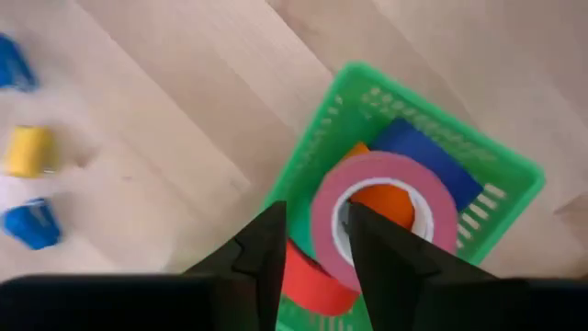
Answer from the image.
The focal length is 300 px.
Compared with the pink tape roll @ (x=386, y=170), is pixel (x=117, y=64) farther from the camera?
yes
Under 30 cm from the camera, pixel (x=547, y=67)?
yes
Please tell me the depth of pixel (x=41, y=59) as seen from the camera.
about 21.2 cm
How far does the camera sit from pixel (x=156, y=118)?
about 21.3 cm
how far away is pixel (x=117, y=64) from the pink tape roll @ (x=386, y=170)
about 19.6 cm
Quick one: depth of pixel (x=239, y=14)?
about 19.1 cm
